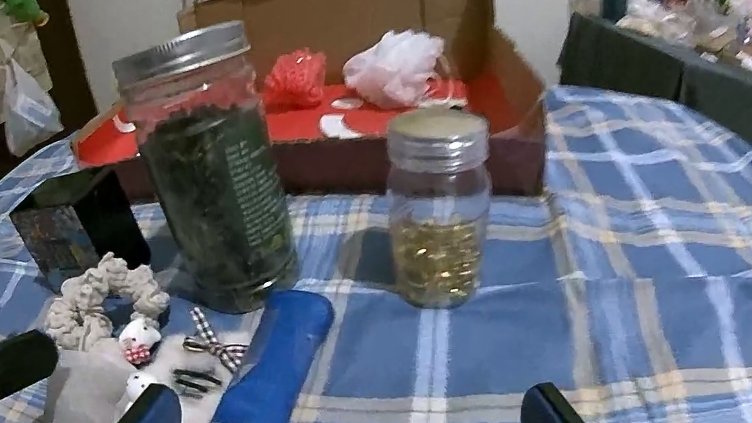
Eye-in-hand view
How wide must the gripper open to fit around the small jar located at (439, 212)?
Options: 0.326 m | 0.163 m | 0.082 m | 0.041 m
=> 0.041 m
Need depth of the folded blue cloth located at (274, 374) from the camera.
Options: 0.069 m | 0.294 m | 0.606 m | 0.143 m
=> 0.143 m
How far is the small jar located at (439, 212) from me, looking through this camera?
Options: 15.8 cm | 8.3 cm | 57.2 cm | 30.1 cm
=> 15.8 cm
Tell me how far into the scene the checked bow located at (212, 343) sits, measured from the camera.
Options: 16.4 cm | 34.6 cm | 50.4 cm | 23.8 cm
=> 16.4 cm
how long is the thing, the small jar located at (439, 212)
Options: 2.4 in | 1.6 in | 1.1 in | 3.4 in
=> 3.4 in
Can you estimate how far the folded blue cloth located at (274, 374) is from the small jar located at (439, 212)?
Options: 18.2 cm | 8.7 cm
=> 8.7 cm
